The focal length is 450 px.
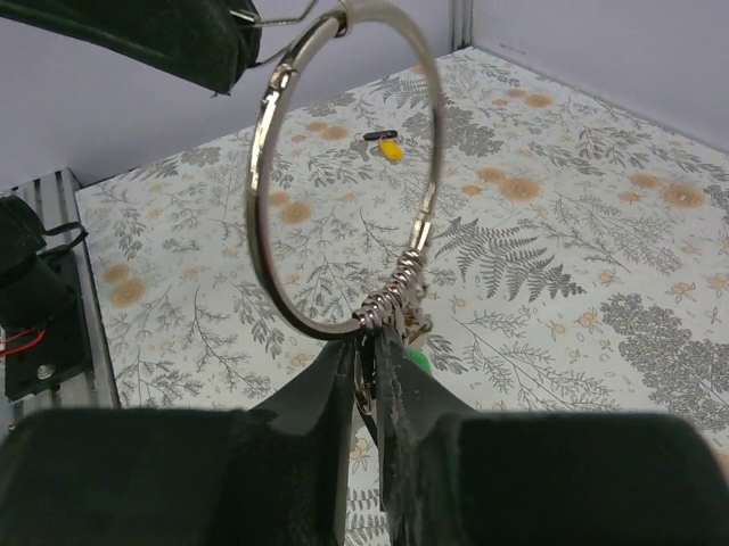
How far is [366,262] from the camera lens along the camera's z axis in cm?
46.5

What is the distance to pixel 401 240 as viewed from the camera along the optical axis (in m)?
0.481

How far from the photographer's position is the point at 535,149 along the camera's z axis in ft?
1.873

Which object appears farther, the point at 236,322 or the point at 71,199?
the point at 71,199

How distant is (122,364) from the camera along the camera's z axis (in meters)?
0.409

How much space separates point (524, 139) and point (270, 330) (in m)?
0.417

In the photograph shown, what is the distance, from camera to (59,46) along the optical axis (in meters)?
0.577

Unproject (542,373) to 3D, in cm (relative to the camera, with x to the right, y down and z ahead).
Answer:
(14.0, 7.7, 35.8)

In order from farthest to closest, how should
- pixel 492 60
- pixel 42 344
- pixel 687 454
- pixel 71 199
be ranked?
1. pixel 492 60
2. pixel 71 199
3. pixel 42 344
4. pixel 687 454

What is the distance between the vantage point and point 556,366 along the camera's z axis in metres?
0.361

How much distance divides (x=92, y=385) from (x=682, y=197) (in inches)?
24.61

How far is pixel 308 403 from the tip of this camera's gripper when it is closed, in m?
0.068

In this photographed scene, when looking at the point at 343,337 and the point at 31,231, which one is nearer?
the point at 343,337

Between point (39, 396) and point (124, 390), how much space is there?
3.18 inches

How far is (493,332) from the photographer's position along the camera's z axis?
389 millimetres

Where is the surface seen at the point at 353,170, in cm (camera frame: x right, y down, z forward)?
(-1.9, -14.1, 58.2)

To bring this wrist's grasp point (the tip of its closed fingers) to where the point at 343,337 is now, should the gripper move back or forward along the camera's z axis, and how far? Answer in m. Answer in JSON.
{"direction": "back", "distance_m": 0.022}

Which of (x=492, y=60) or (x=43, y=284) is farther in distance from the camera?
(x=492, y=60)

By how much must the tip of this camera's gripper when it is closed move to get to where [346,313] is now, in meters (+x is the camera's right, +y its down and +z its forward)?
(-0.020, 0.015, 0.272)

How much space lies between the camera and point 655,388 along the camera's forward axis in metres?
0.340

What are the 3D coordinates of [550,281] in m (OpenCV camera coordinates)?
(0.173, 0.003, 0.421)

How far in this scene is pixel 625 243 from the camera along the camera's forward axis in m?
0.443

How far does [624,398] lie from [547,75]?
1.873 ft

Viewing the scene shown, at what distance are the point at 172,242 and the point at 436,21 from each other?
2.102ft

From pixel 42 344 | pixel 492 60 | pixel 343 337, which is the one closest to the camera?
pixel 343 337

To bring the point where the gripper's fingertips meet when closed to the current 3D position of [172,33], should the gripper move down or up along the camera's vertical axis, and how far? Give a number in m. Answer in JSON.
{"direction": "up", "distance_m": 0.069}

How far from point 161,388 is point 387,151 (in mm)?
398
